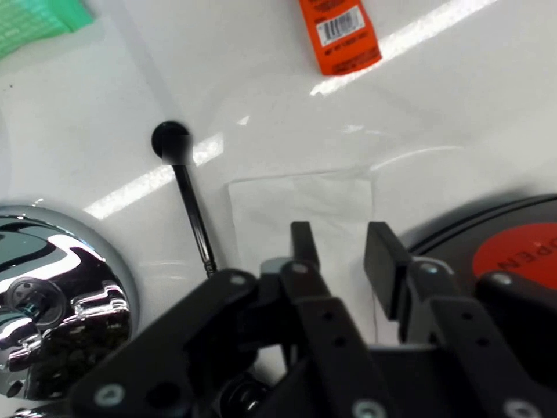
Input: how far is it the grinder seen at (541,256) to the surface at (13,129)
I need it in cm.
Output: Around 26.5 cm, point to point.
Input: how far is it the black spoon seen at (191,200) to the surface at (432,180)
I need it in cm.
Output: Around 13.7 cm, point to point.
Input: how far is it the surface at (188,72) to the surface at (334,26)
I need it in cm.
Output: Around 7.7 cm, point to point.
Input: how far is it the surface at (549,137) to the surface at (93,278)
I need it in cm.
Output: Around 26.9 cm, point to point.
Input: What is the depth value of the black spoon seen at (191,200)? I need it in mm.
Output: 240 mm.
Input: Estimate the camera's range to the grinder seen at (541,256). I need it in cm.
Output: It's roughly 18.1 cm from the lens.
